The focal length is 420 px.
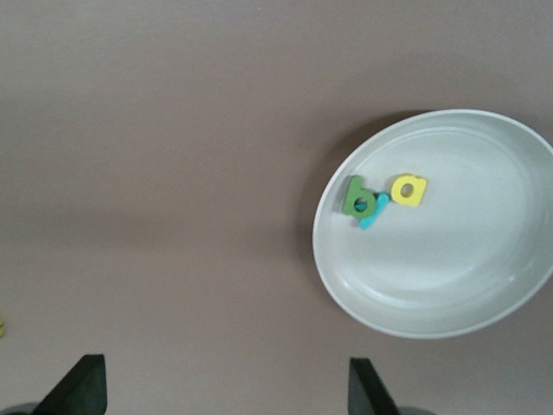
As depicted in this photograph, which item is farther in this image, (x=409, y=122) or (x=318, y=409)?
(x=318, y=409)

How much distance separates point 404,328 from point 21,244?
35.9 centimetres

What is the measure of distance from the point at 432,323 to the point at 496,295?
0.193 ft

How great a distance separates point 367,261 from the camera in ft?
1.192

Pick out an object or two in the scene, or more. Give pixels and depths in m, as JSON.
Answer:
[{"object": "beige plate", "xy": [513, 279], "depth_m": 0.357}]

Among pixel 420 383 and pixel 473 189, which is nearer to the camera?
pixel 473 189

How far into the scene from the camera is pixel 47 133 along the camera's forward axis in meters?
0.332

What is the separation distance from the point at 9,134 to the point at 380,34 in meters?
0.304

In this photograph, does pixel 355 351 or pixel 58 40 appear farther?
pixel 355 351

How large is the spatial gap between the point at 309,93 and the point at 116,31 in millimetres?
151

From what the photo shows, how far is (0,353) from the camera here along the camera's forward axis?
422 mm

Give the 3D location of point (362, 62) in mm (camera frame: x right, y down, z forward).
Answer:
(62, -106, 307)

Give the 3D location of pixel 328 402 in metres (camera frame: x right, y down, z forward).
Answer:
(0.055, 0.206, 0.433)

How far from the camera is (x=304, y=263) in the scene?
1.218 ft

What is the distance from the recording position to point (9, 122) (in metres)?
0.329

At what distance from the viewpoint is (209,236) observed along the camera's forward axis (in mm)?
364

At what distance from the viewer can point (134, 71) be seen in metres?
0.312

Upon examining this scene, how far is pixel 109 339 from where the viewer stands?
0.411 m
